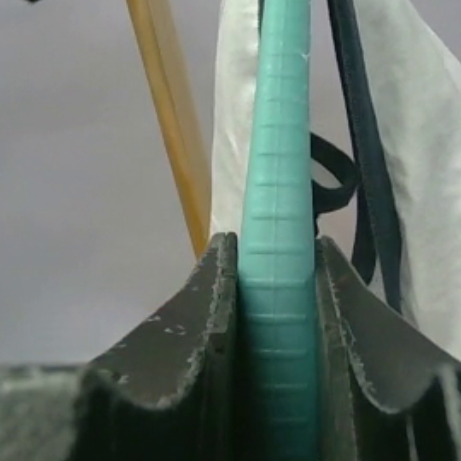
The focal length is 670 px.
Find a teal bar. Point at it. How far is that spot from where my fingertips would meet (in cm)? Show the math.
Where the fingertips would meet: at (278, 251), depth ≈ 14.9 cm
Teal bar: at (280, 176), depth ≈ 12.6 cm
Ahead = object depth - fingertip depth = 12.6 - 14.9 = -2.3 cm
Right of the fingertips ≈ 0.1 cm
Down from the fingertips ≈ -1.7 cm
Distance = sqrt(ahead^2 + right^2 + down^2) = sqrt((-2.3)^2 + 0.1^2 + (-1.7)^2) = 2.9 cm
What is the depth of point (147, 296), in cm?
77.8
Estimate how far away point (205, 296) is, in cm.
10.5
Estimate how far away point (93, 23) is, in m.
0.64
